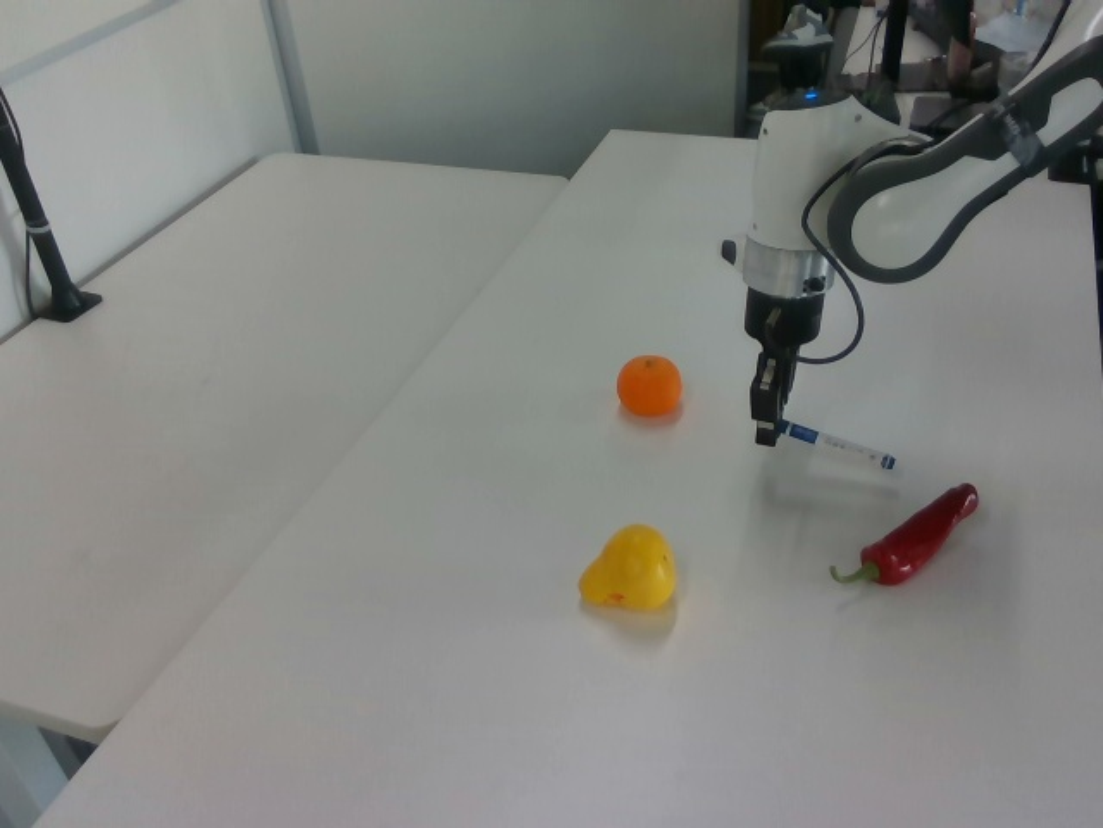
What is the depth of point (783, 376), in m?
1.047
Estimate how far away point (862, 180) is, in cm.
84.8
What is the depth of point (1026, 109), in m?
0.793
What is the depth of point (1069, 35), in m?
0.794
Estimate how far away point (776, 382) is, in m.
1.044
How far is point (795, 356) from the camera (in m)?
1.065
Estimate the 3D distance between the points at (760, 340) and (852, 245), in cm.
18.2
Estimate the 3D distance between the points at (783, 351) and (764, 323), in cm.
3.4
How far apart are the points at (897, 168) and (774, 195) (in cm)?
13.2
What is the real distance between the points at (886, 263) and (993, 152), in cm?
11.3
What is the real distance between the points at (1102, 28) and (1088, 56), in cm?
2.5
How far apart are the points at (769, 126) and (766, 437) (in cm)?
32.1
